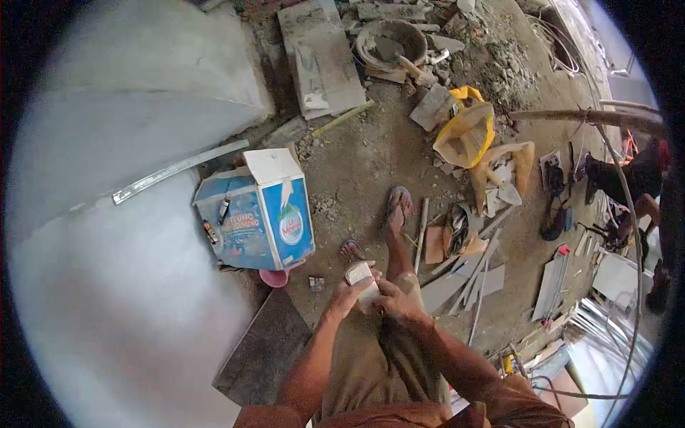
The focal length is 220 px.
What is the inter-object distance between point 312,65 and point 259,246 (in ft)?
2.347

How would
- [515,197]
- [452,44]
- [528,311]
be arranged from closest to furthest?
[452,44] < [515,197] < [528,311]

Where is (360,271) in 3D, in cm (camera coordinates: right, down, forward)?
(4.3, 11.7, 50.1)

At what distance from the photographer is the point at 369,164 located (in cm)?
89.5

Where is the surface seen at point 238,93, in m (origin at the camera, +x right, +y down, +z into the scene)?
(-0.271, -0.335, 0.463)

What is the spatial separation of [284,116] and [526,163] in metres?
1.128

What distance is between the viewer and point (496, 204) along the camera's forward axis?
0.854 metres

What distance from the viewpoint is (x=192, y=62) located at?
296 millimetres

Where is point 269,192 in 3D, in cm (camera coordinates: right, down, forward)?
(-23.9, -9.4, 70.3)

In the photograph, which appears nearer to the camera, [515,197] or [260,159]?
[260,159]

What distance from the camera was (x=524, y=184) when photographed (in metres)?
0.804

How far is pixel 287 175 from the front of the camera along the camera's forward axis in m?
0.777

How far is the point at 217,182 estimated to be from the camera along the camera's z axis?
2.460 ft

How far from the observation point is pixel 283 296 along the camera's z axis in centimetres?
110.4

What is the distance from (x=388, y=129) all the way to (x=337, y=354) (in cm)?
82.2

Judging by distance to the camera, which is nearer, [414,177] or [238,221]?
[238,221]

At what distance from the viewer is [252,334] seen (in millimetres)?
856

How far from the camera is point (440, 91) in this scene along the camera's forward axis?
2.265 ft

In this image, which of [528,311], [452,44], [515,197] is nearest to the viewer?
[452,44]

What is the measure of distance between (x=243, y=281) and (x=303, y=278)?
320mm

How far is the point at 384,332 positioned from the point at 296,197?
57.8 centimetres

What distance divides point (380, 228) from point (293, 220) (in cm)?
41.7

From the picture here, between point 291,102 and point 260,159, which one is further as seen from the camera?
point 291,102
